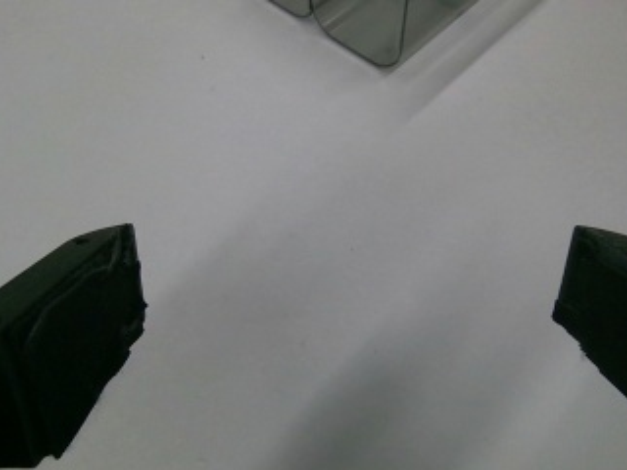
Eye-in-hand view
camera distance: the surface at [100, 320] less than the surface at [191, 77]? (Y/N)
Y.
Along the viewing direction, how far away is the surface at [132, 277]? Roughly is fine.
0.09 metres.
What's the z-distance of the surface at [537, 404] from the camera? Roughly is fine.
0.14 metres.
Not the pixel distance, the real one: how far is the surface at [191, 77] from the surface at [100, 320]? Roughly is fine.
0.18 metres.
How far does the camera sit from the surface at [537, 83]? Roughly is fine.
0.20 metres.
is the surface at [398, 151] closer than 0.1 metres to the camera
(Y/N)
N.
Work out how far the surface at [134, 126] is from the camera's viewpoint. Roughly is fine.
0.22 metres.
